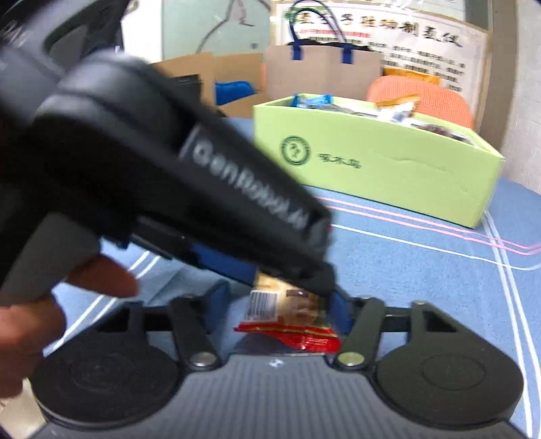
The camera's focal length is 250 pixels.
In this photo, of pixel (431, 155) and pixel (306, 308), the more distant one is pixel (431, 155).
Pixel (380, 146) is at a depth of 231 mm.
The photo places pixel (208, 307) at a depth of 95 mm.
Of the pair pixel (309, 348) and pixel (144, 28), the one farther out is pixel (144, 28).
